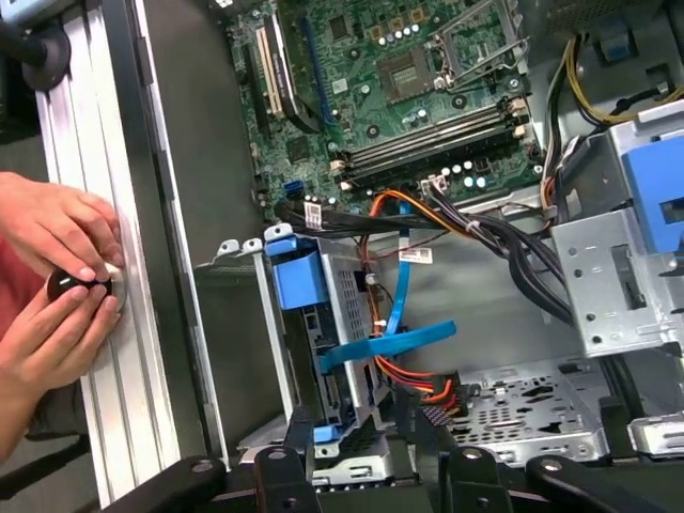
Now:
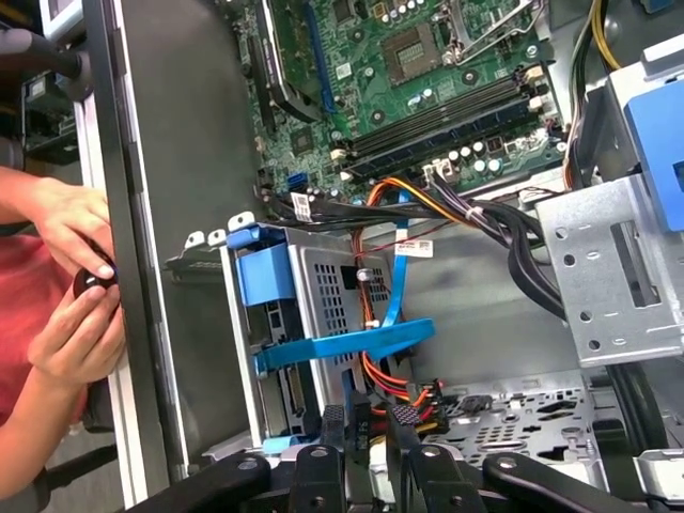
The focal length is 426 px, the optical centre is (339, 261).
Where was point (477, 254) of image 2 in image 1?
[461, 260]
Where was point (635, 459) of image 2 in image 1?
[628, 426]
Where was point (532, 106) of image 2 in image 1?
[517, 133]
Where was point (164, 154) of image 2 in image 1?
[184, 162]
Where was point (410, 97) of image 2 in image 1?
[405, 116]
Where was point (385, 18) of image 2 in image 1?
[381, 41]
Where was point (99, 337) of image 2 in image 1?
[79, 339]
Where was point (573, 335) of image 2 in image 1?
[581, 332]
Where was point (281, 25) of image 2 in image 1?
[289, 41]
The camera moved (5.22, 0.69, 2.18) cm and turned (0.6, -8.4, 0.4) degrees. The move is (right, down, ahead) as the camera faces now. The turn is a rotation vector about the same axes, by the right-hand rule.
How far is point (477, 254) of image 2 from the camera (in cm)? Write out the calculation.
Match in image 1: (461, 260)
Lens distortion: small
Without the rotation = (461, 260) rotated by (-0.6, 8.4, -0.4) degrees = (532, 263)
Disparity in x = 532 − 477 = 55 px
Pixels from centre = 532 − 339 = 193 px
Depth = (focal length × move right − pixels from centre × move ahead) ÷ disparity = (426 × 5.22 − 193 × 2.18) ÷ 55 = (2223.72 − 420.74) ÷ 55 = 1802.98 ÷ 55 = 32.8 cm
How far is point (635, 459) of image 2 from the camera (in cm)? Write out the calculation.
Match in image 1: (628, 426)
Lens distortion: small
Without the rotation = (628, 426) rotated by (-0.6, 8.4, -0.4) degrees = (733, 449)
Disparity in x = 733 − 635 = 98 px
Pixels from centre = 733 − 339 = 394 px
Depth = (focal length × move right − pixels from centre × move ahead) ÷ disparity = (426 × 5.22 − 394 × 2.18) ÷ 98 = (2223.72 − 858.92) ÷ 98 = 1364.8 ÷ 98 = 13.9 cm
